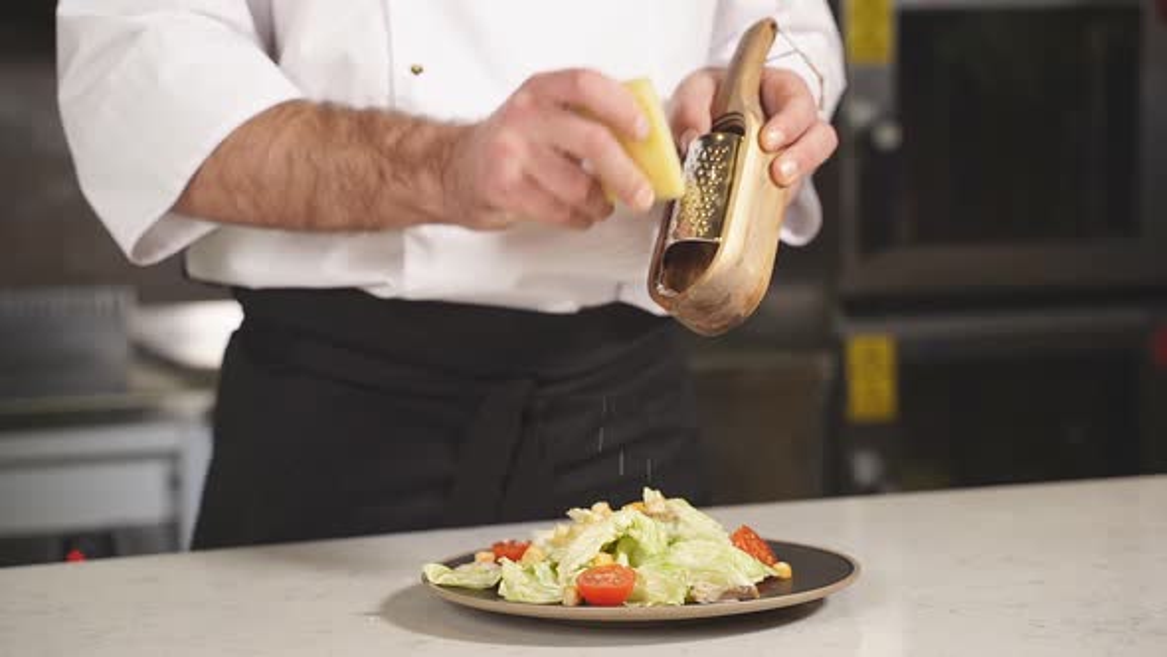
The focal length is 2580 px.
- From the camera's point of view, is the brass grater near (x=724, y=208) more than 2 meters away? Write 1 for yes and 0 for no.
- 0
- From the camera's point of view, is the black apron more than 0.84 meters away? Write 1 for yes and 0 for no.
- 1
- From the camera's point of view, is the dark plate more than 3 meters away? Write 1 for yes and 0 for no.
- 0
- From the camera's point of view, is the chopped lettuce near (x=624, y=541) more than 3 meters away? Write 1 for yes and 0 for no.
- 0
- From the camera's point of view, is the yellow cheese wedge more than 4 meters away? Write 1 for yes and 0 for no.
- 0
